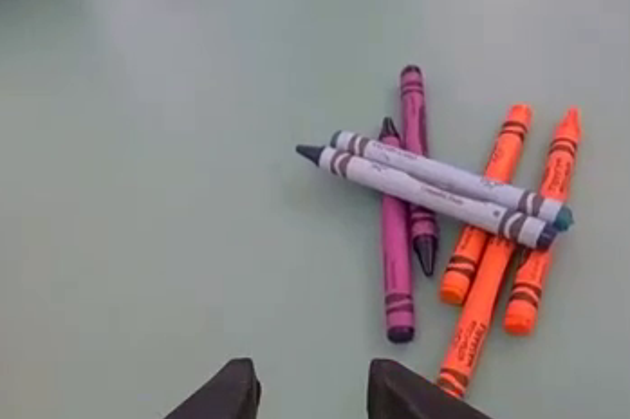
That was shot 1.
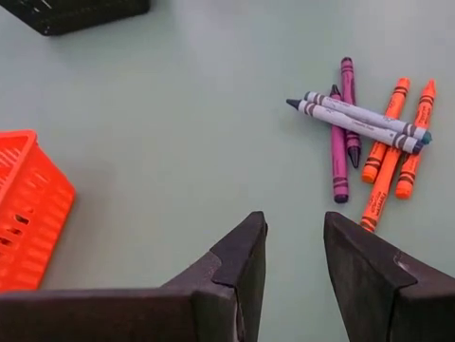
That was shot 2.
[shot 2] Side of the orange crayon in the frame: right.
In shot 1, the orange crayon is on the right.
